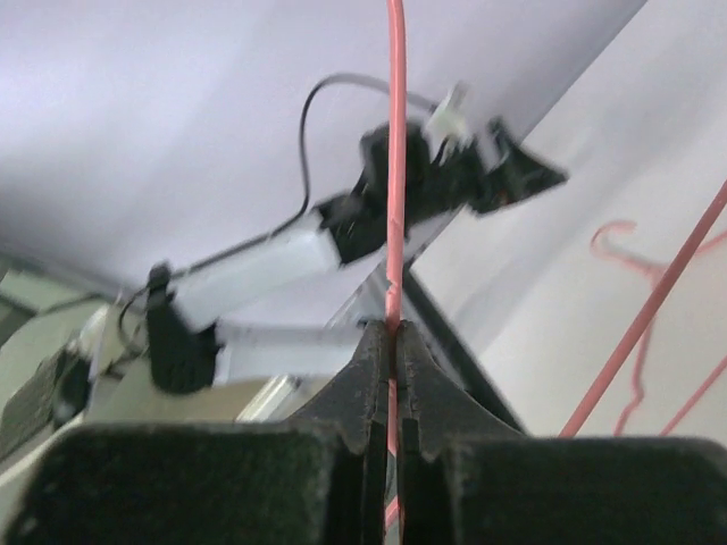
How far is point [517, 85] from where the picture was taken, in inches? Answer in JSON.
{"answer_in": 34}

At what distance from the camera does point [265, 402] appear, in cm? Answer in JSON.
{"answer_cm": 104}

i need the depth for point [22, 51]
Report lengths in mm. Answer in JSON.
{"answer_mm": 659}

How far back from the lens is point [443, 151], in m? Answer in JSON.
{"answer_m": 0.57}

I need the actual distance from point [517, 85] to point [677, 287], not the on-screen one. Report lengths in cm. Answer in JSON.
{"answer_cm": 50}

